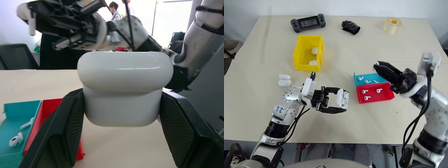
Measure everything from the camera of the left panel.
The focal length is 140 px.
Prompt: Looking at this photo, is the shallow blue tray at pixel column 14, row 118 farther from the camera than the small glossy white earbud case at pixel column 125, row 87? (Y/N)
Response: Y

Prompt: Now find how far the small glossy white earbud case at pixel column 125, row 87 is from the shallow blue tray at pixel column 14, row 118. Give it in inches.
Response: 15.7

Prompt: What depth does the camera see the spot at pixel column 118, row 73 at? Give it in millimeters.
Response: 71

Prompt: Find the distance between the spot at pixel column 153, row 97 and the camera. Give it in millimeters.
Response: 83

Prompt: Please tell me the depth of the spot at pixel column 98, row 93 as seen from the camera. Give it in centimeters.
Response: 8.3

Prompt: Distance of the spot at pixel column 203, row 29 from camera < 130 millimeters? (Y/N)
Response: N

